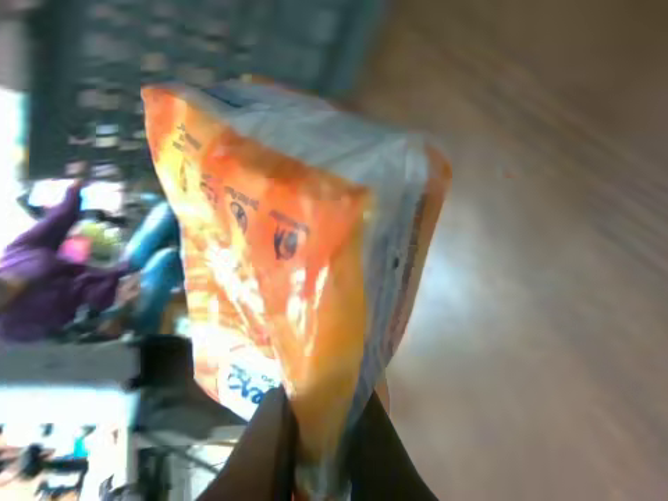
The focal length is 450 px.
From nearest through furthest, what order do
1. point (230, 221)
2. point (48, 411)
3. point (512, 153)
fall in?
point (230, 221) < point (512, 153) < point (48, 411)

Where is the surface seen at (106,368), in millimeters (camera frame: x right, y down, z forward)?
(-201, 104, 390)

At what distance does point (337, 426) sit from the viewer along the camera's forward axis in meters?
0.076

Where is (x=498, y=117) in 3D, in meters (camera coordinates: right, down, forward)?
(0.104, -0.084, 0.290)

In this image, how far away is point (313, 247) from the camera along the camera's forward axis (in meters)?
0.074

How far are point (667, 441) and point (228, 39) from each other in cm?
39.7

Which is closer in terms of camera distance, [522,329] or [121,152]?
[522,329]

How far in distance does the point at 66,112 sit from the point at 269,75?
0.178 metres

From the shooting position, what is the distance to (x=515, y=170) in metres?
0.275

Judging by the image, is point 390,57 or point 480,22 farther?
point 390,57

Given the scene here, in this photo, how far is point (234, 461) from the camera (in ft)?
0.209

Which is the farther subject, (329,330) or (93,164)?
(93,164)

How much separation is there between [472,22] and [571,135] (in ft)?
0.413

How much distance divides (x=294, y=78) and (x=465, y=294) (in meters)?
0.267

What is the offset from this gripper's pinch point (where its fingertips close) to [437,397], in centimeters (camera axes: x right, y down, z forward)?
(7.4, 6.4, 21.3)

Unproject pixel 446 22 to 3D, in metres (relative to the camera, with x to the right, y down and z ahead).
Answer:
(0.085, -0.173, 0.344)

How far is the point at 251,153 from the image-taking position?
8.5cm

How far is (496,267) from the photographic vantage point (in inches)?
10.97

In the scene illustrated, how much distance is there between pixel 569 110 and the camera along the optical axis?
0.814 feet

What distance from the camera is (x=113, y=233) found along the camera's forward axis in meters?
2.324

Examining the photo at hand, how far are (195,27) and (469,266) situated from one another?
29.1 centimetres

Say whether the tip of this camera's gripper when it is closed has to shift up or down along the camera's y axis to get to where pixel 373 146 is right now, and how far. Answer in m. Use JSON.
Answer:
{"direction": "up", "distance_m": 0.054}

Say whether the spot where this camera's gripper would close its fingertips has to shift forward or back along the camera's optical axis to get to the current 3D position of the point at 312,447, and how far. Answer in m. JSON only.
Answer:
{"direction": "back", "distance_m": 0.018}

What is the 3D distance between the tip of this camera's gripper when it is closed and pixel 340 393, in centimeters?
2.4

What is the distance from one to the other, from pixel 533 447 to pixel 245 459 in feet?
0.749

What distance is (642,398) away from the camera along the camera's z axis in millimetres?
203

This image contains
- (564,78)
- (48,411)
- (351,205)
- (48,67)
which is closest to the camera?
(351,205)
